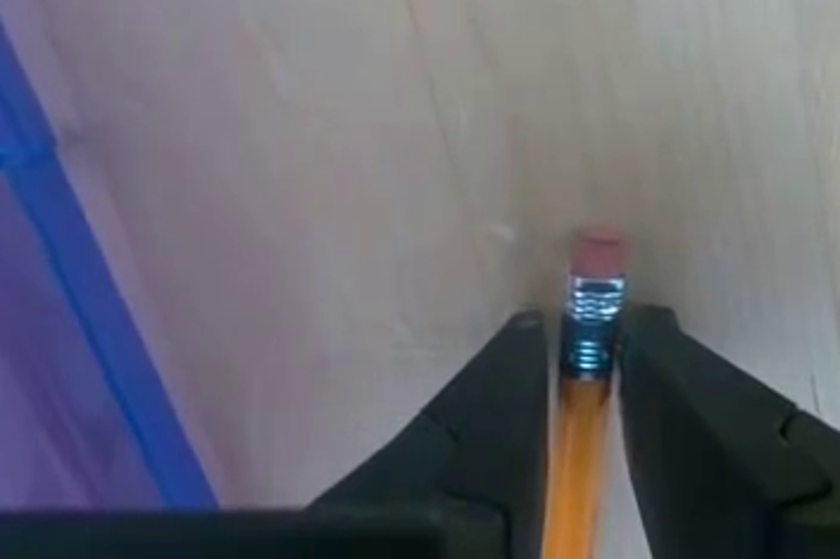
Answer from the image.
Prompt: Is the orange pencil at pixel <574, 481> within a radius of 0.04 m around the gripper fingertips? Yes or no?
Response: yes

